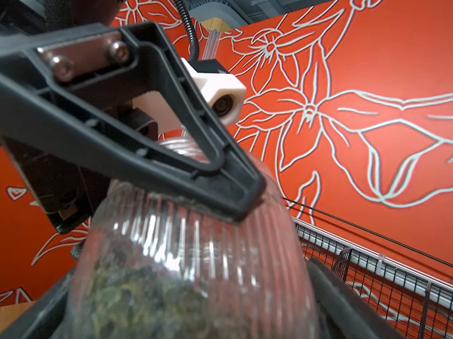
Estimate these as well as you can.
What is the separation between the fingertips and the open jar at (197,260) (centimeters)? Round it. approximately 3cm
